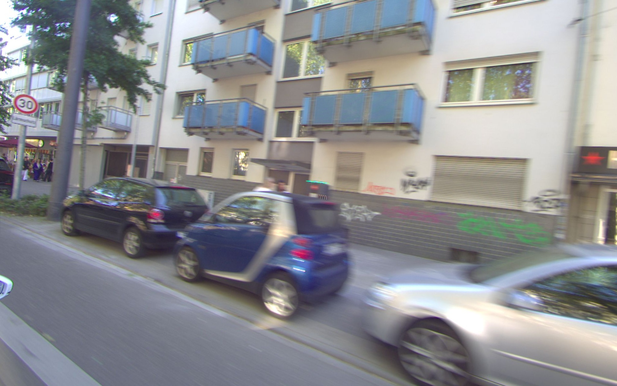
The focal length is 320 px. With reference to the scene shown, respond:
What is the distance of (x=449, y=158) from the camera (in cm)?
964

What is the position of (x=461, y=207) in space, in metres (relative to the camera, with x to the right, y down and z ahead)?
(4.43, 0.16, 9.27)

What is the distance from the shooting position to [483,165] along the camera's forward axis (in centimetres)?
914

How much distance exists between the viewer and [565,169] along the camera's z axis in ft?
26.5

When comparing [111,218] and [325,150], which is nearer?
[111,218]

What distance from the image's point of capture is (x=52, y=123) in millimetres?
22000

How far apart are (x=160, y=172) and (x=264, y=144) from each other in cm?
771

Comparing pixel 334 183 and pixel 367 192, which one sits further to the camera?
pixel 334 183

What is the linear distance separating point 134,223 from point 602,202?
1044 centimetres

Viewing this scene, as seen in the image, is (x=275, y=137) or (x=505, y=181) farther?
(x=275, y=137)

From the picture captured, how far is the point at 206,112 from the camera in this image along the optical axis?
13.4m

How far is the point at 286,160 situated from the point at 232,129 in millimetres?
2459

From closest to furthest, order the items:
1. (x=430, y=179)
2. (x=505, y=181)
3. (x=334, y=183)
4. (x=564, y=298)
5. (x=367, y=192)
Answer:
1. (x=564, y=298)
2. (x=505, y=181)
3. (x=430, y=179)
4. (x=367, y=192)
5. (x=334, y=183)

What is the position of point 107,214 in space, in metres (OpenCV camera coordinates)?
(-4.05, 0.24, 6.33)

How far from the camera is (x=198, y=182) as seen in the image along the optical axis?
1554 centimetres

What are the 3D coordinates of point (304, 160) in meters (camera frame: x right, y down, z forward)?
(-0.20, -1.52, 12.40)

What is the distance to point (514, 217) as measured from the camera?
28.0 ft

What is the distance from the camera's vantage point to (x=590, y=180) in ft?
24.4

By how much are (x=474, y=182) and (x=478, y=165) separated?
486mm

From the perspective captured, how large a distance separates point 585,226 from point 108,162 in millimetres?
24008

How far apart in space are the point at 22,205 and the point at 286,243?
31.8ft

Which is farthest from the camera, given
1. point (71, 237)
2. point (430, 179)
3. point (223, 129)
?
point (223, 129)

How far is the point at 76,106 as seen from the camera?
8659 mm
